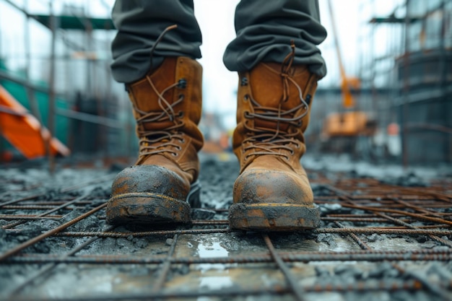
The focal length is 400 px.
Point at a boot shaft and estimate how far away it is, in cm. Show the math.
Location: (273, 110)
Endpoints: (242, 167), (289, 66)
Apparent size = sqrt((289 - 242)^2 + (167 - 66)^2) = 111 px
True size ≈ 16.0 cm
Distance = focal length * true size / apparent size = 400 * 16.0 / 111 = 57.7 cm
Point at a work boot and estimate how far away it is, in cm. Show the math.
Location: (274, 149)
Endpoints: (271, 230), (292, 44)
Apparent size = sqrt((292 - 271)^2 + (230 - 44)^2) = 187 px
True size ≈ 26.4 cm
Distance = focal length * true size / apparent size = 400 * 26.4 / 187 = 56.5 cm
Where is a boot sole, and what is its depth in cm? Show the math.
Location: (151, 208)
Endpoints: (106, 212), (199, 204)
Apparent size = sqrt((199 - 106)^2 + (212 - 204)^2) = 93 px
True size ≈ 11.3 cm
Distance = focal length * true size / apparent size = 400 * 11.3 / 93 = 48.6 cm
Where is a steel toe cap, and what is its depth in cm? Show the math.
Location: (272, 188)
Endpoints: (234, 185), (311, 190)
Apparent size = sqrt((311 - 234)^2 + (190 - 185)^2) = 77 px
True size ≈ 9.4 cm
Distance = focal length * true size / apparent size = 400 * 9.4 / 77 = 48.8 cm
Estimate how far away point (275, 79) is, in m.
0.56
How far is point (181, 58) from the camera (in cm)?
59.3
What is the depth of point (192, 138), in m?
0.63
